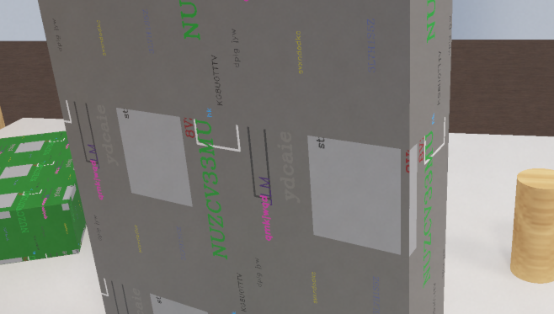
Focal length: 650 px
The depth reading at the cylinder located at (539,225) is 47 cm.
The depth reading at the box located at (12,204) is 57 cm.
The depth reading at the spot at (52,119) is 97 cm.
